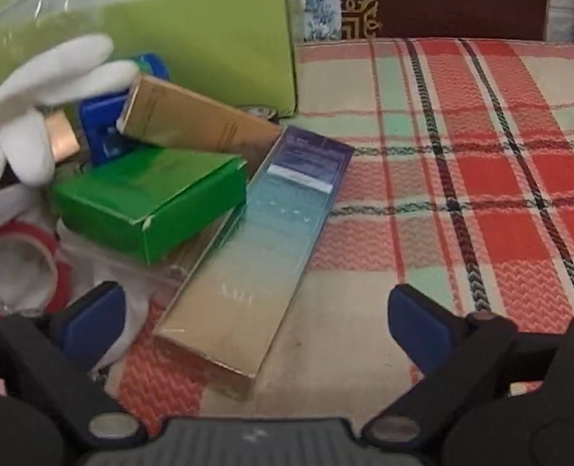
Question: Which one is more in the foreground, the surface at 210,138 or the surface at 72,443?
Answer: surface at 72,443

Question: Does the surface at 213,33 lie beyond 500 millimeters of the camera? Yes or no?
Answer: no

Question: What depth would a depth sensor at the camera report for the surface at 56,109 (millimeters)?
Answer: 222

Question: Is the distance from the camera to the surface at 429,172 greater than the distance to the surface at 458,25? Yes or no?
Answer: no

